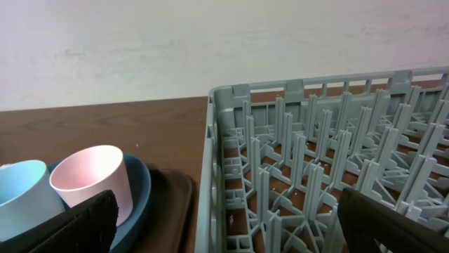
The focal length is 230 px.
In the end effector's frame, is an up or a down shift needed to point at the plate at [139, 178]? In gripper coordinates, pointing straight at the plate at [139, 178] requires the gripper to move down.
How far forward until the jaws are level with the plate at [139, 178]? 181mm.
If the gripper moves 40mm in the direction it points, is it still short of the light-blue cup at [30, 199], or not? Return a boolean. True
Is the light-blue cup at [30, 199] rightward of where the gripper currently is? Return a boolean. False
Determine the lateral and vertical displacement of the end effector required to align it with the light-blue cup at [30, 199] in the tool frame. It's 196mm to the left and 93mm down in the gripper's frame.
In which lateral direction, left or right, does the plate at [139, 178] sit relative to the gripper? Pretty sure it's left.
